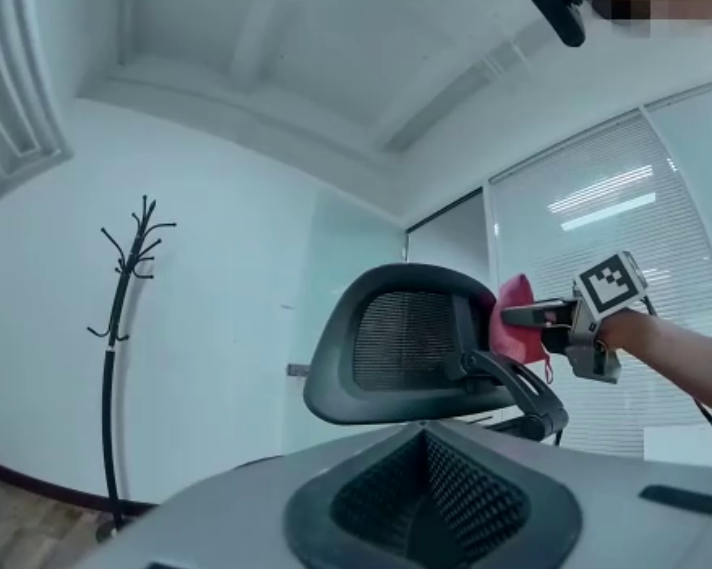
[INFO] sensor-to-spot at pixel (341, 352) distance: 0.26 meters
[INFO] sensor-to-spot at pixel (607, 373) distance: 0.19 meters
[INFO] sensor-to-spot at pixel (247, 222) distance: 1.67 meters
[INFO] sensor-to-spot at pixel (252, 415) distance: 1.40 meters
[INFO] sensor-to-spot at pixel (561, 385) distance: 0.82 meters
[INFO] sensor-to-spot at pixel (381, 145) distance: 2.55 meters
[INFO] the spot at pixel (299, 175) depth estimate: 1.94 meters
